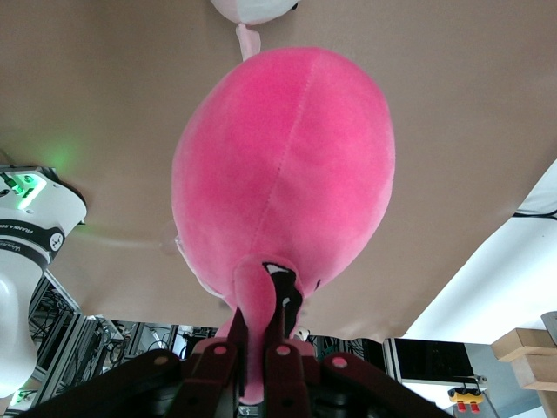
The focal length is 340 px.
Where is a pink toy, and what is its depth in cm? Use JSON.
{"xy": [283, 170], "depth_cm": 16.3}
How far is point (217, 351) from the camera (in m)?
0.117
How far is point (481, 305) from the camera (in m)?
1.074
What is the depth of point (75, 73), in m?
0.531
